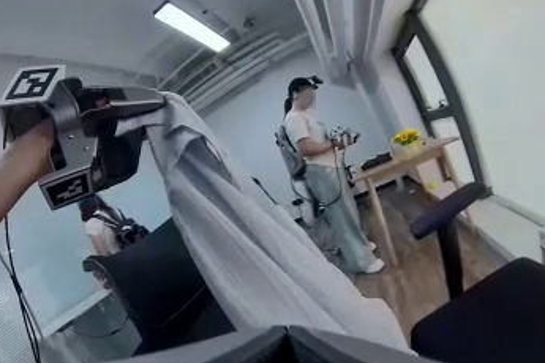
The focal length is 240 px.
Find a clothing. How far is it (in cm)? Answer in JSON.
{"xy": [324, 183], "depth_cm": 173.3}
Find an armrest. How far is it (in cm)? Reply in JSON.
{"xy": [447, 209], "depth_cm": 55.9}
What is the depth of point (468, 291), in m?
0.583
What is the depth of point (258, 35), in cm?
317.7
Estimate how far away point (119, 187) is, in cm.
259.7
